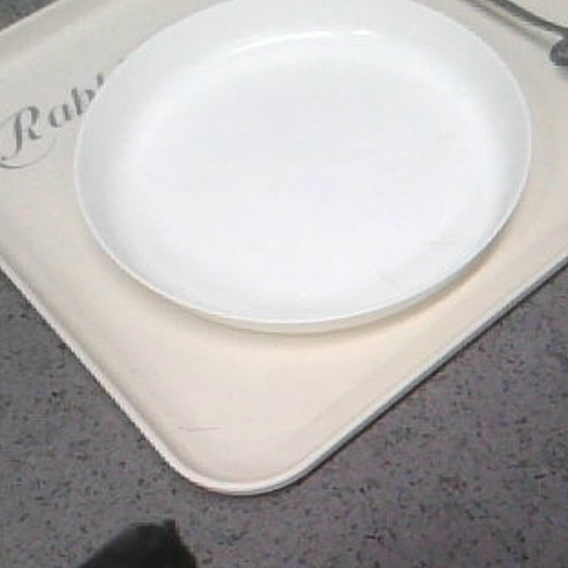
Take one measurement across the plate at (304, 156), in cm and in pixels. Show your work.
Real size ≈ 18.3 cm
Edges: (75, 159), (528, 159)
Size in the image = 528 - 75 = 453 px
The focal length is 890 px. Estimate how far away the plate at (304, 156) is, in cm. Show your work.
Distance = focal length · real size / size in the image = 890 · 18.3 / 453 = 36.0 cm
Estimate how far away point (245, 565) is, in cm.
29.6
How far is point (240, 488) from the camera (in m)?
0.299
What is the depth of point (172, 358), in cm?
33.5
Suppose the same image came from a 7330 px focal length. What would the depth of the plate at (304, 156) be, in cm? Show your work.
Distance = focal length · real size / size in the image = 7330 · 18.3 / 453 = 296.1 cm
